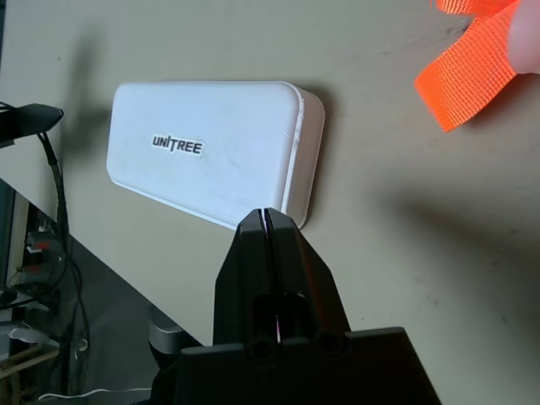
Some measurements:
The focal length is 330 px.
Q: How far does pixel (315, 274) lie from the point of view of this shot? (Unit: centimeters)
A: about 9.4 cm
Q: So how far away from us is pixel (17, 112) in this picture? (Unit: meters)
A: about 0.379 m
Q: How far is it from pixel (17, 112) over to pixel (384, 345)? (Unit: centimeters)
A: about 46.0 cm
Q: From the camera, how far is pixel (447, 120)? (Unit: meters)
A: about 0.151 m
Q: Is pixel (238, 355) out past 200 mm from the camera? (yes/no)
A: no
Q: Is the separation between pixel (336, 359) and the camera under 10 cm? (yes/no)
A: yes
